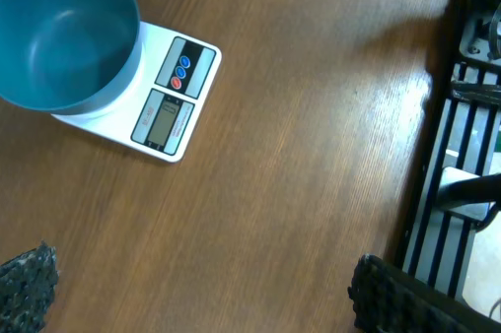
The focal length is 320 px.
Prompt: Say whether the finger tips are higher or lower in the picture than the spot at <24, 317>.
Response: Higher.

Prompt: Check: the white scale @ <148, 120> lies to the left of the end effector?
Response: Yep.

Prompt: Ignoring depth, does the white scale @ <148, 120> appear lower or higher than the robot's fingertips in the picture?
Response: Higher.

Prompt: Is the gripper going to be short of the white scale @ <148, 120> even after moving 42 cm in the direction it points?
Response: Nope.

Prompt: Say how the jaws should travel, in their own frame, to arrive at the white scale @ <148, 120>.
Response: Left 7.2 cm, down 5.5 cm, forward 28.4 cm.

